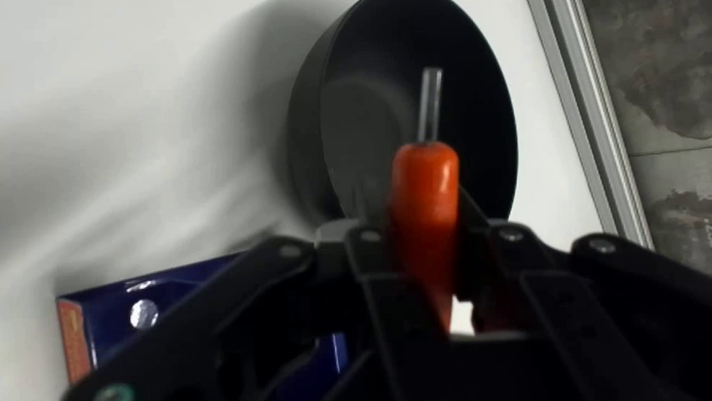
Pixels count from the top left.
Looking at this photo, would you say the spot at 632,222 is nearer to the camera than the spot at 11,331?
Nope.
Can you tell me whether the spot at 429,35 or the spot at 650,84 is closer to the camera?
The closer one is the spot at 429,35.
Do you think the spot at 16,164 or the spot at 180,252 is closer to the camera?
The spot at 16,164 is closer to the camera.
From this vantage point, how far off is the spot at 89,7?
0.201 metres.
